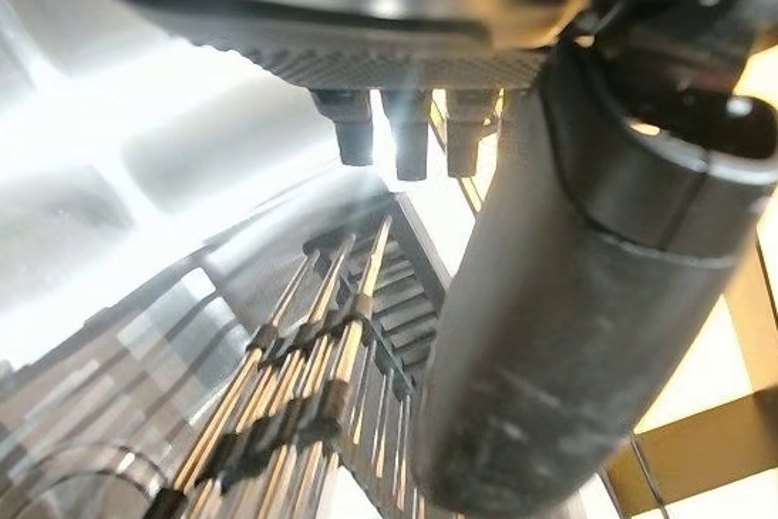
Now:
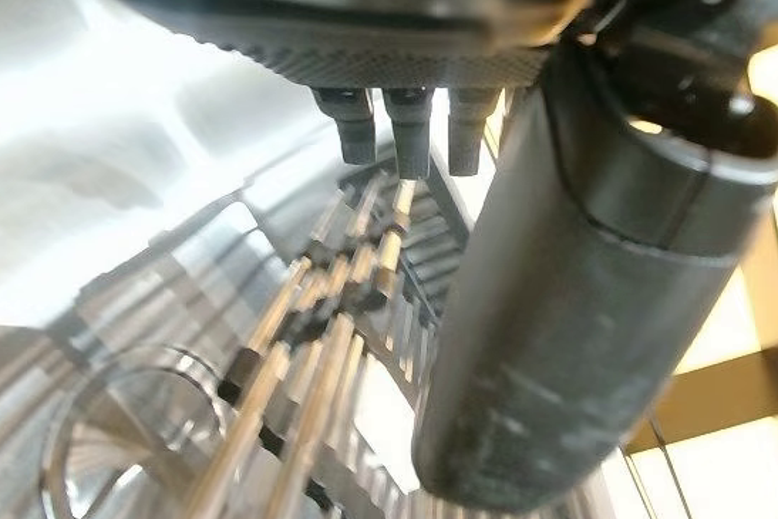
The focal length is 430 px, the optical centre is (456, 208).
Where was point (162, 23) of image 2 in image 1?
on the gripper
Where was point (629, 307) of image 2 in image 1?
on the gripper
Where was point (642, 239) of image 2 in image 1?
on the gripper
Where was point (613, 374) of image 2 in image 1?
on the gripper
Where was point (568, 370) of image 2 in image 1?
on the gripper
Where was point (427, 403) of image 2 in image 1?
on the gripper
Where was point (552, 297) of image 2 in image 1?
on the gripper
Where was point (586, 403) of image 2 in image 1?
on the gripper
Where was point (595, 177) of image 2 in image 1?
on the gripper
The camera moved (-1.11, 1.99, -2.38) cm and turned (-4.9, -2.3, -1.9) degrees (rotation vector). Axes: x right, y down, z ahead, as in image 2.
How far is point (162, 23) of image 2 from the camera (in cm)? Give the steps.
Same point in image 1: it moves with the camera, so can't triangulate
Depth by eye ≈ 5.8 cm
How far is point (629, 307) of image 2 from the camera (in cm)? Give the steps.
Same point in image 1: it moves with the camera, so can't triangulate
Depth by eye ≈ 5.4 cm
